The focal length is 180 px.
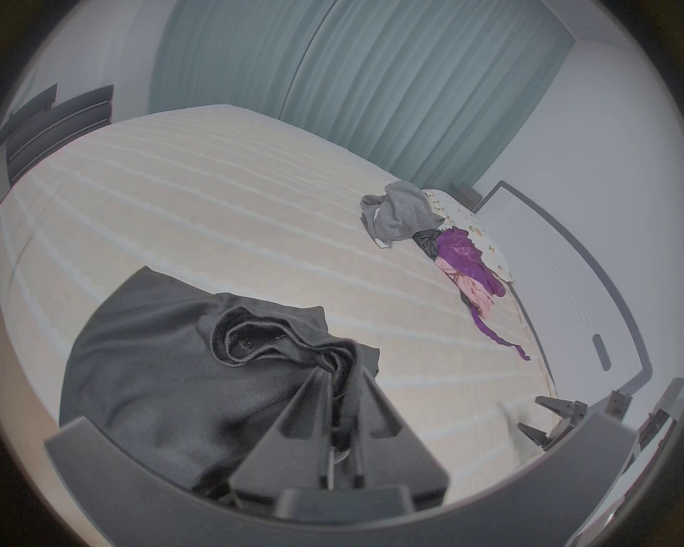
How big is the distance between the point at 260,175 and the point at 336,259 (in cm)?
28.3

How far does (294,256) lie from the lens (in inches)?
11.02

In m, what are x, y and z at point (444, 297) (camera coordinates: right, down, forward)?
(0.250, 0.056, 0.410)

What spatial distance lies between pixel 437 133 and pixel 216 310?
5.592 feet

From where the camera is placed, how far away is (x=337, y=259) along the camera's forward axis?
0.320 metres

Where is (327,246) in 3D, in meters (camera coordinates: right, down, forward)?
(-0.024, -0.049, 0.330)

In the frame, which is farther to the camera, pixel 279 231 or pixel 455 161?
pixel 455 161

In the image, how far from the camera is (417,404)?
20.9 cm

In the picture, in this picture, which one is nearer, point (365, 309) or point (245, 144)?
point (365, 309)

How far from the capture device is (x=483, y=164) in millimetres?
1210

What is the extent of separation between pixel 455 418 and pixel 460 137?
1761 mm

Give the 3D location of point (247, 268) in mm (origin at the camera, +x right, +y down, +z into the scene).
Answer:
(-125, -8, 230)

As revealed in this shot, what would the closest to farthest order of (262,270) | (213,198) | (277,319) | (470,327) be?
(277,319) → (262,270) → (213,198) → (470,327)

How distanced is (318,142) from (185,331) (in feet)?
3.379

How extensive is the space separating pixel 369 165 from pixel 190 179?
956 millimetres

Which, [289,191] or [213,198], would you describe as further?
[289,191]

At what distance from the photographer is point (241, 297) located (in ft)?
0.589

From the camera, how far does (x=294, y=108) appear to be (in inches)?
42.89

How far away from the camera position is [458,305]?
417 millimetres

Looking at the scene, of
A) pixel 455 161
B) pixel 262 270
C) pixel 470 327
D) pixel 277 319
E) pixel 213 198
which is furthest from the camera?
pixel 455 161

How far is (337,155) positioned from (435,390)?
0.973 metres

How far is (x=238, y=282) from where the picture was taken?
21.2cm

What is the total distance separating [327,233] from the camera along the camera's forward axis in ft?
1.160
